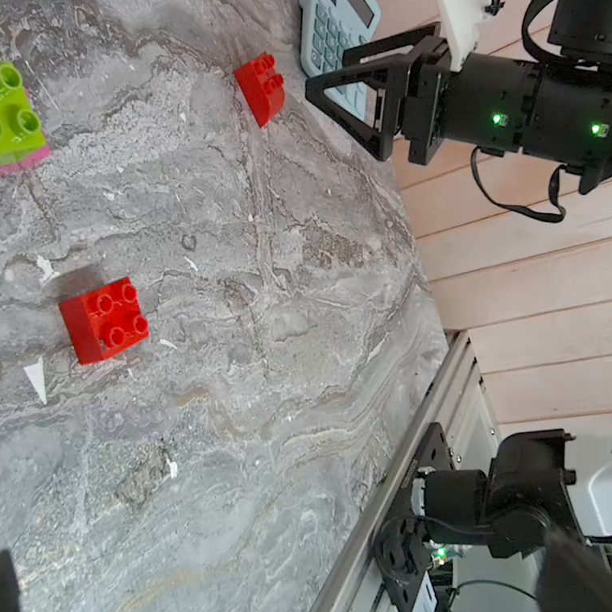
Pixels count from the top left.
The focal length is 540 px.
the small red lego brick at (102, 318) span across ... 3.4 cm.
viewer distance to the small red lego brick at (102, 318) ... 26.2 cm.
